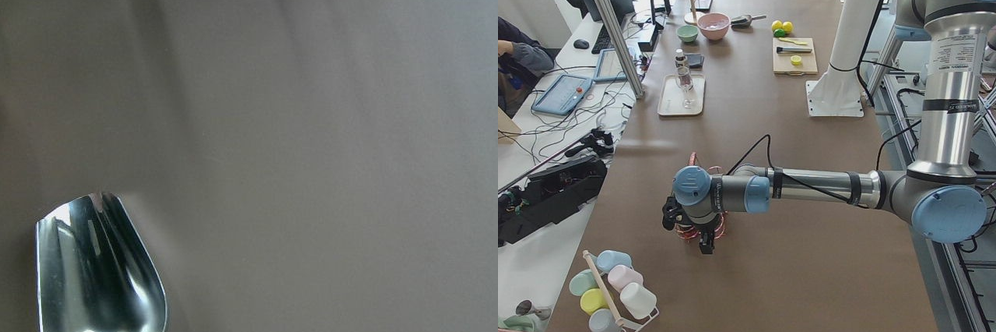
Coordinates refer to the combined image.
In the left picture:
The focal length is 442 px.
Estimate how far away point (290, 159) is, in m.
0.39
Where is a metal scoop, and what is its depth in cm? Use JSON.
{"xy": [102, 308], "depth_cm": 34.5}
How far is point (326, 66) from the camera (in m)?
0.39
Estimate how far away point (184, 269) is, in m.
0.38
